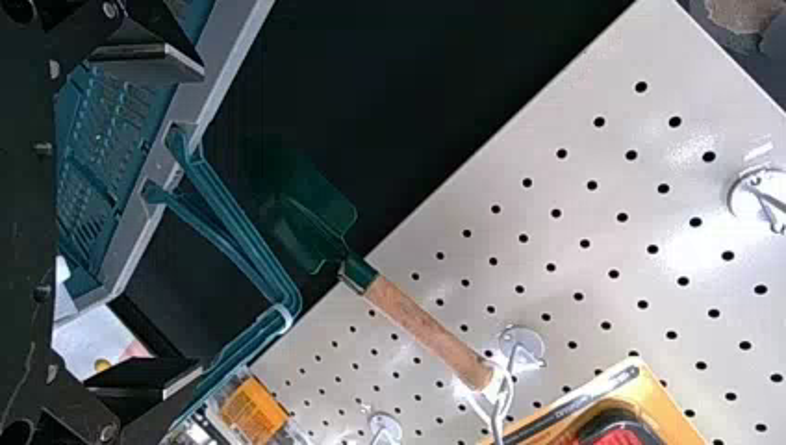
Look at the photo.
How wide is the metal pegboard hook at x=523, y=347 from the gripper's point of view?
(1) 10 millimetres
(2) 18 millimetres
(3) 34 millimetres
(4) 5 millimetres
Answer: 3
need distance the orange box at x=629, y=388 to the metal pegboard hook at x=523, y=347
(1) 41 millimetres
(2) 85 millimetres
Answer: 2
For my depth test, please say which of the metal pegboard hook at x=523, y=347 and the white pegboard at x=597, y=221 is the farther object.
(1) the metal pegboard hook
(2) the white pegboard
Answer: 1
